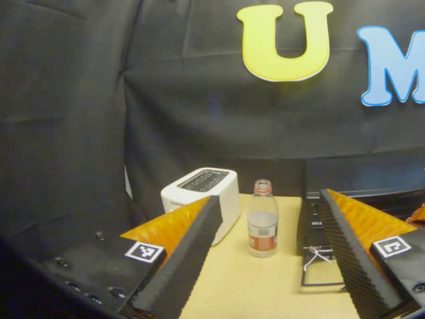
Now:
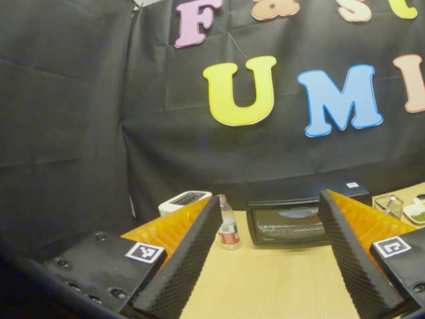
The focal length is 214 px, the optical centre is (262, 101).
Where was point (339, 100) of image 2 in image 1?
[402, 65]
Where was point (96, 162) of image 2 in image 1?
[84, 122]
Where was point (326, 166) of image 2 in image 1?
[379, 145]
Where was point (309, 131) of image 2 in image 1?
[366, 98]
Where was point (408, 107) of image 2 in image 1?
out of view
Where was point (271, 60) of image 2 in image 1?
[328, 6]
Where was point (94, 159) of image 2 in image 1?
[82, 118]
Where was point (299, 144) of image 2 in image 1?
[351, 113]
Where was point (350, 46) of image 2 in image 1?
[413, 10]
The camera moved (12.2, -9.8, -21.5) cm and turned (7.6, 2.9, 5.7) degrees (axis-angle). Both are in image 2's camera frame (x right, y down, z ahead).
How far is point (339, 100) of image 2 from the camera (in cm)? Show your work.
In image 1: (402, 65)
Lens distortion: too large to triangulate
Depth ≈ 90.6 cm
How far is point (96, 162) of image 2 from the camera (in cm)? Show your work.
In image 1: (84, 122)
Lens distortion: too large to triangulate
Depth ≈ 71.6 cm
